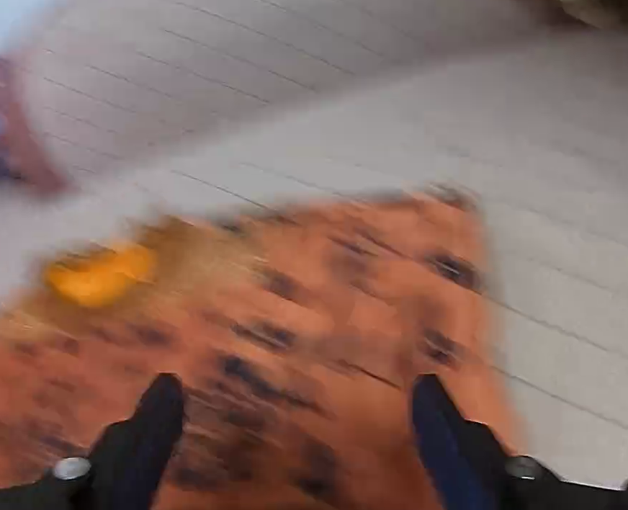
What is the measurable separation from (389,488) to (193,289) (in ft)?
0.578

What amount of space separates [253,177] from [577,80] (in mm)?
335

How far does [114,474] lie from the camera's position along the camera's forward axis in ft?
0.236

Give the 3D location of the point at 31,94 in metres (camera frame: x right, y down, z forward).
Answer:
(-0.348, -0.201, 0.443)

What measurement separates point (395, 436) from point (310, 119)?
34.3 cm

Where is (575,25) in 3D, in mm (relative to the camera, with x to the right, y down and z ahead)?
(298, -258, 389)

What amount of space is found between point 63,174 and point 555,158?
1.754 ft

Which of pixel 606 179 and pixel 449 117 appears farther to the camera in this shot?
pixel 449 117

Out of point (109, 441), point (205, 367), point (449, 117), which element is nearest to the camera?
point (109, 441)

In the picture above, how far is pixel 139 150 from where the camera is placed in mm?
475

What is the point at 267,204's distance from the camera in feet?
1.180

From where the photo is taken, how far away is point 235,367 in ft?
0.754

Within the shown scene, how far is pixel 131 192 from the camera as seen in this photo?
45.8cm

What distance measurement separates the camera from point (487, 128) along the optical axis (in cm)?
34.5

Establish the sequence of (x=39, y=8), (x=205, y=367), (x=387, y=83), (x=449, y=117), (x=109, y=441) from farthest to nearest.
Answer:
(x=39, y=8), (x=387, y=83), (x=449, y=117), (x=205, y=367), (x=109, y=441)

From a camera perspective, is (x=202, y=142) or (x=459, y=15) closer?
(x=459, y=15)

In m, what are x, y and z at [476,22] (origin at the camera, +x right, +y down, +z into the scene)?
(0.173, -0.243, 0.399)

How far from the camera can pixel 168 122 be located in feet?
1.506

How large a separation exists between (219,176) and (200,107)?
9.5 centimetres

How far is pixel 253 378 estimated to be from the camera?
0.223 meters

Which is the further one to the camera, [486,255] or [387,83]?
[387,83]

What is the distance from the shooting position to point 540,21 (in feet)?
1.284

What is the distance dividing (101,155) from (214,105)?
0.154 metres
